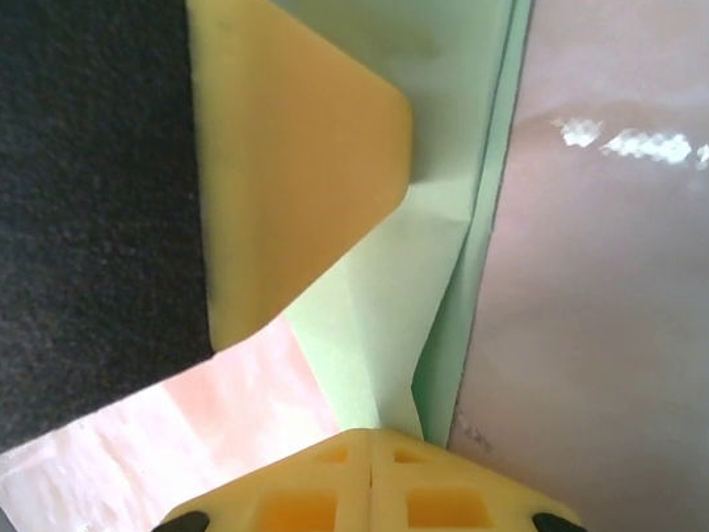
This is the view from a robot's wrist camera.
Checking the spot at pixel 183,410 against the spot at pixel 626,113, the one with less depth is the spot at pixel 626,113.
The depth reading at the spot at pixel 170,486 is 15.4 cm.
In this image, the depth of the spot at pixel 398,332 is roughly 8.8 cm.
